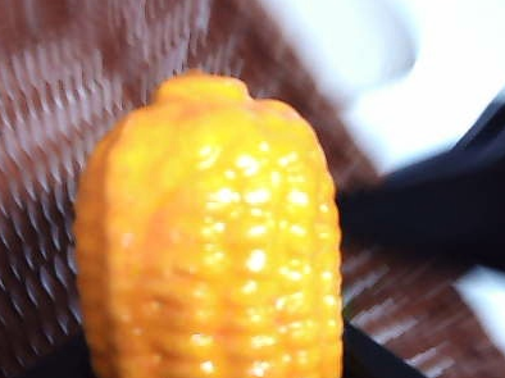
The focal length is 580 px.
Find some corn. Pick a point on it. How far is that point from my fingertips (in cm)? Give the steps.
Where the fingertips would meet: pixel (219, 331), depth ≈ 13.3 cm
Corn: pixel (210, 304), depth ≈ 11.2 cm
Ahead = object depth - fingertip depth = 11.2 - 13.3 = -2.1 cm
Right of the fingertips ≈ -0.2 cm
Down from the fingertips ≈ -0.9 cm
Straight-line distance = sqrt(ahead^2 + right^2 + down^2) = sqrt((-2.1)^2 + (-0.2)^2 + (-0.9)^2) = 2.3 cm
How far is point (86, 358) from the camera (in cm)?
13.2
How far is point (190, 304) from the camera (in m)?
0.111
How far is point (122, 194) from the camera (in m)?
0.113
